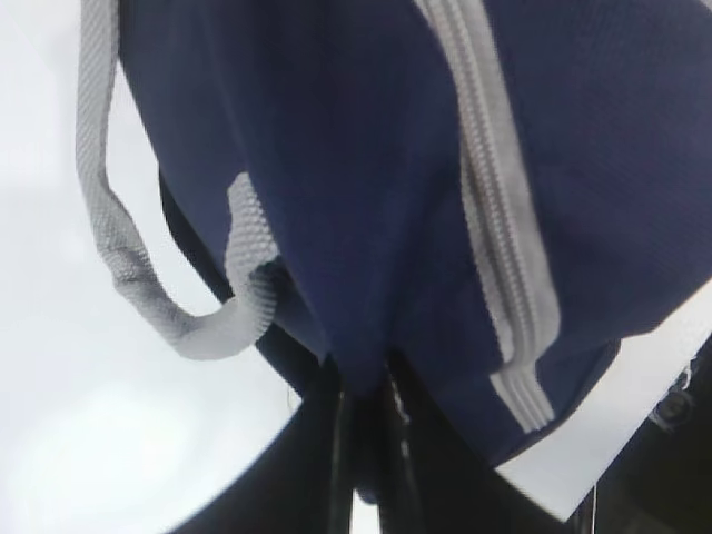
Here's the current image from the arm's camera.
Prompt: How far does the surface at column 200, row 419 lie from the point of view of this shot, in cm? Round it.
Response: Maybe 36 centimeters.

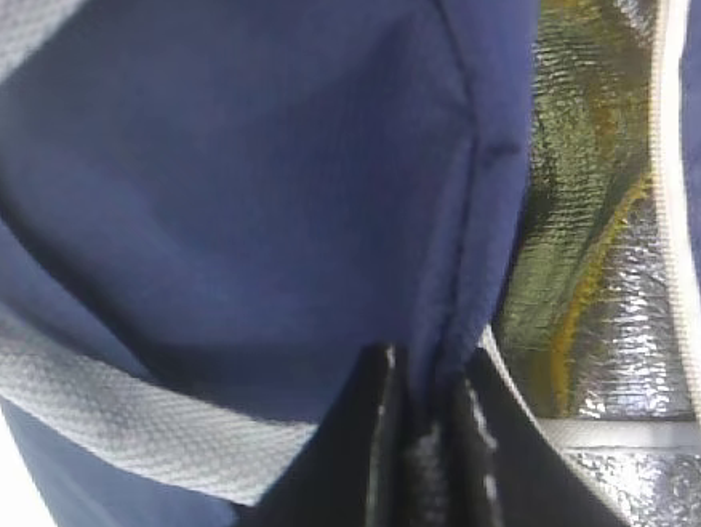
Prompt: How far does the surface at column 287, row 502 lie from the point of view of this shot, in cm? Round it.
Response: Maybe 8 centimeters.

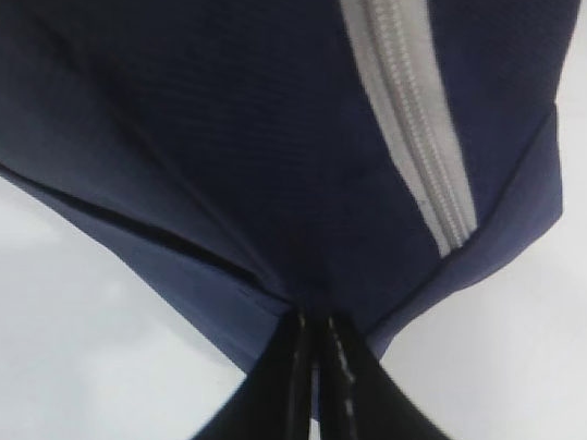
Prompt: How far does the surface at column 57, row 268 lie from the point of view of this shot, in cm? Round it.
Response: Maybe 29 centimeters.

